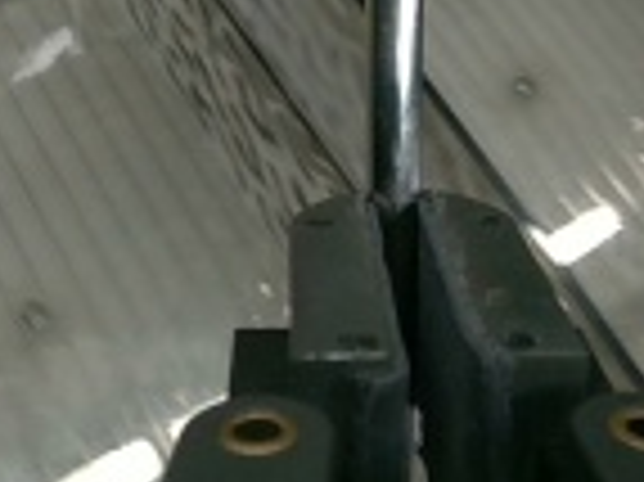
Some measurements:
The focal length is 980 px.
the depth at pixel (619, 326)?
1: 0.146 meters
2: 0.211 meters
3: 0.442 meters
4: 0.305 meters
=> 4: 0.305 meters
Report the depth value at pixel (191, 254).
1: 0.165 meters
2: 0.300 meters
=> 2: 0.300 meters
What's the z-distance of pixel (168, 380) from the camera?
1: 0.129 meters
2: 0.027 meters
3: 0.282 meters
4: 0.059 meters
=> 3: 0.282 meters
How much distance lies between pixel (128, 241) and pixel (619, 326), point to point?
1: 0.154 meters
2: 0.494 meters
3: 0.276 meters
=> 1: 0.154 meters
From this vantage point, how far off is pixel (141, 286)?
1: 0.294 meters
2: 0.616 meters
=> 1: 0.294 meters
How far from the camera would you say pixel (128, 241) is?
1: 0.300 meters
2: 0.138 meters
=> 1: 0.300 meters
